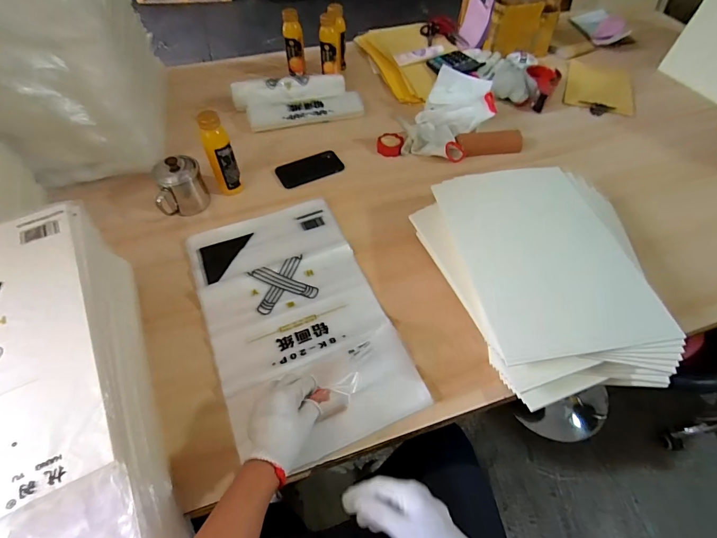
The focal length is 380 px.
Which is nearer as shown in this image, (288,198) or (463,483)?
(463,483)

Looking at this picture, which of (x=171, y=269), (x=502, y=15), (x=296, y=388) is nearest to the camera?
(x=296, y=388)

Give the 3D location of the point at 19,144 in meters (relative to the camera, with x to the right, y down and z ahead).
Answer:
(-0.632, -0.232, 0.701)

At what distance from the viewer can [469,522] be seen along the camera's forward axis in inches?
22.58

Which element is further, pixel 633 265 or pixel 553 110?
pixel 553 110

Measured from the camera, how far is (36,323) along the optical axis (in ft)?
1.33

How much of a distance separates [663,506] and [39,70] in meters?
1.90

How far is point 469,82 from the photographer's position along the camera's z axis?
0.88m

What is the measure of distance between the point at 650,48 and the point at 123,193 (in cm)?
154.1

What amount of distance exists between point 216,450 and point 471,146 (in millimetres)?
804

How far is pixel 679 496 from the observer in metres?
1.18

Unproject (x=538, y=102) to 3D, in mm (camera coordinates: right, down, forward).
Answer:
(462, -428, 966)

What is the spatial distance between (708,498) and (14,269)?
1823 mm

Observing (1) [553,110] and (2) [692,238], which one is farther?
(1) [553,110]

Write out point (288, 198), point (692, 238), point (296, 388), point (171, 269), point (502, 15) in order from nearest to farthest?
1. point (296, 388)
2. point (171, 269)
3. point (288, 198)
4. point (692, 238)
5. point (502, 15)

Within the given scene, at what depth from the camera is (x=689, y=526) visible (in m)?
1.15

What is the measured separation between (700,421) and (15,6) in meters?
1.89

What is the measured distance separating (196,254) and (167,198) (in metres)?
0.14

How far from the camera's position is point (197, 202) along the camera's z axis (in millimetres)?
784

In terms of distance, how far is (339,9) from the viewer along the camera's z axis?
954 mm

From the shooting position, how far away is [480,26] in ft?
3.61

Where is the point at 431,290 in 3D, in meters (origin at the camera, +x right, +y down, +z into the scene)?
(0.128, 0.038, 0.659)

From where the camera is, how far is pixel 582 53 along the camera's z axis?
3.837ft
